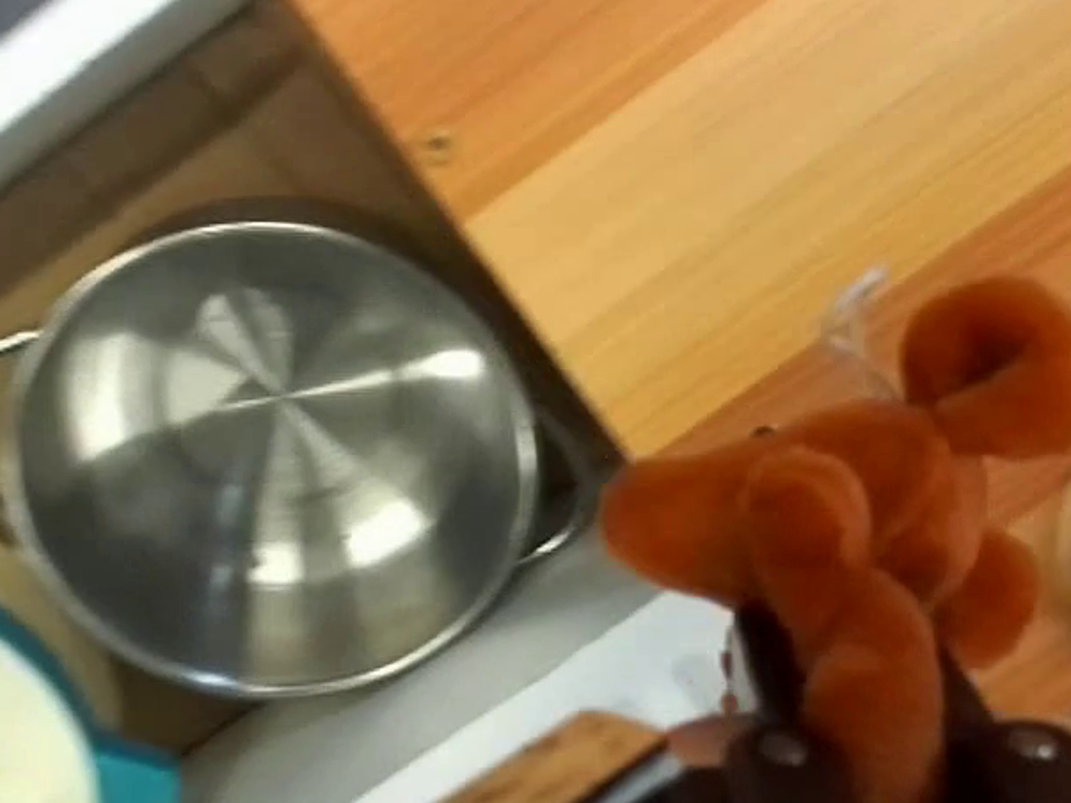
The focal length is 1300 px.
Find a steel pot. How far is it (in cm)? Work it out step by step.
Location: (274, 448)
Endpoints: (0, 460), (539, 460)
Apparent size = 539 − 0 = 539 px
Actual size ≈ 12.3 cm
Depth = focal length × actual size ÷ apparent size = 1300 × 12.3 ÷ 539 = 29.7 cm
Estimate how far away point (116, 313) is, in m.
0.296
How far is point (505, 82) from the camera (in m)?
0.245
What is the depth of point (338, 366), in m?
0.320
